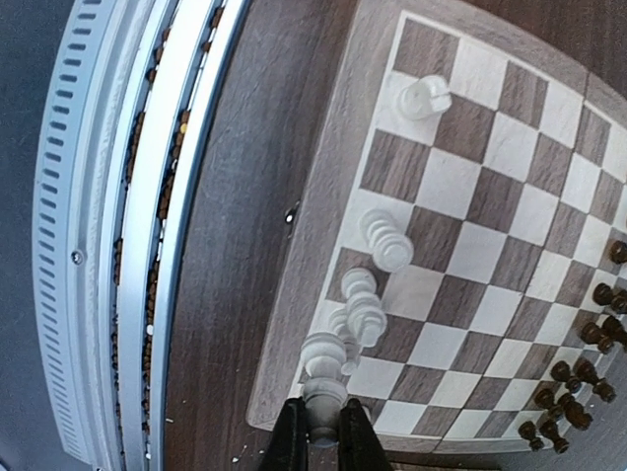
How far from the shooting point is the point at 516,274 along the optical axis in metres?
0.171

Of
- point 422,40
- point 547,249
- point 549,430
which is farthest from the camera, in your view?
point 549,430

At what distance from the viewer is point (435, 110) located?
11.8 cm

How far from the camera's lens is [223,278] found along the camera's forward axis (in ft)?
0.664

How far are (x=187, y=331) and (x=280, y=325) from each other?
77 millimetres

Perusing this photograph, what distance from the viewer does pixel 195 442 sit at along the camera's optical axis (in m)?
0.246

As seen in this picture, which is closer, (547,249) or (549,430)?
(547,249)

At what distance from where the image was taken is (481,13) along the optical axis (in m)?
0.134

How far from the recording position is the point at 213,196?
18.9cm

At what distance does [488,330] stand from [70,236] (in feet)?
0.933

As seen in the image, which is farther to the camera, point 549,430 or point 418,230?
point 549,430

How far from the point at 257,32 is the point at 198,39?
35 millimetres

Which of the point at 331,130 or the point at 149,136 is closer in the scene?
the point at 331,130

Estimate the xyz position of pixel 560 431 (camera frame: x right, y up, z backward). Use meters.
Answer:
(0.228, -0.183, -0.213)

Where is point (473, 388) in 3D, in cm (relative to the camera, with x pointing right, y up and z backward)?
(10.8, -10.4, -19.3)

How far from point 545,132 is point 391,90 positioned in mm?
92

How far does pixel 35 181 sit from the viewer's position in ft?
0.602

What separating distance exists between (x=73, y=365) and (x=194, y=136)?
0.225 m

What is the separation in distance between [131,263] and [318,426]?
0.566ft

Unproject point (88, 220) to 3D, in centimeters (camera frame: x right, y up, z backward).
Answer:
(-15.2, 1.0, -19.0)

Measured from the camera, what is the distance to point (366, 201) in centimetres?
16.4

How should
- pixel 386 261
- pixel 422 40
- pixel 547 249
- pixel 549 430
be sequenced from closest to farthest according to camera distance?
pixel 386 261 < pixel 422 40 < pixel 547 249 < pixel 549 430

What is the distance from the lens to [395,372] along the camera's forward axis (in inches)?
7.45
